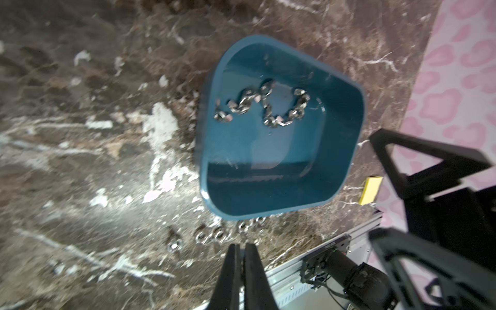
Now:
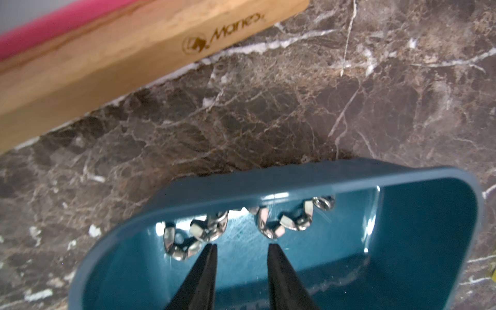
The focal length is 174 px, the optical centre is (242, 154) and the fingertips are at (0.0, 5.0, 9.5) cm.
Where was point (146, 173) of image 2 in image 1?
[210, 51]
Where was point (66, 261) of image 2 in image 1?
[134, 99]
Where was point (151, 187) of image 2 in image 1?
[210, 63]
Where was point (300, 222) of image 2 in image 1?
[286, 119]
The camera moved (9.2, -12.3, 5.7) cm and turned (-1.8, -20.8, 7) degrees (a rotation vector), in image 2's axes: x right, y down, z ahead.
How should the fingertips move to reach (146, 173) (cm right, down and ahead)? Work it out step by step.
In image 1: (210, 51)
Lens distortion: small
Corrected for the turn = (210, 51) rotated by (1.8, 20.8, -7) degrees = (261, 46)
Disparity in y = 46 - 173 = -127 px
Pixels from centre = 46 - 154 = -108 px
Depth = (focal length * move down - pixels from centre * move ahead) / disparity = (174 * (-12.3) - (-108) * 5.7) / (-127) = (-2140.2 - (-615.6)) / (-127) = -1524.6 / (-127) = 12.0 cm
Right of the camera = (x - centre x) * depth / focal length = (146 - 242) * 12.0 / 174 = -6.6 cm
Down from the camera = (y - centre y) * depth / focal length = (173 - 154) * 12.0 / 174 = 1.3 cm
From the fingertips = (right, down, depth) - fingertips = (-6.6, 1.3, 12.0) - (0.0, 5.0, 9.5) = (-6.6, -3.7, 2.5) cm
Is that point where the fingertips would close? no
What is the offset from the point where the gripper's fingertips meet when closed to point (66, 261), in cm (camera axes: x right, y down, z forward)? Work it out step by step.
In image 1: (134, 99)
Lens distortion: small
Corrected for the turn = (134, 99) rotated by (1.8, 20.8, -7) degrees = (202, 109)
Disparity in y = 109 - 261 = -152 px
Pixels from centre = 109 - 154 = -45 px
Depth = (focal length * move down - pixels from centre * move ahead) / disparity = (174 * (-12.3) - (-45) * 5.7) / (-152) = (-2140.2 - (-256.5)) / (-152) = -1883.7 / (-152) = 12.4 cm
Right of the camera ~ -12.6 cm
Down from the camera ~ 7.2 cm
From the fingertips = (right, down, depth) - fingertips = (-12.6, 7.2, 12.4) - (0.0, 5.0, 9.5) = (-12.6, 2.2, 2.9) cm
Is that point where the fingertips would close? no
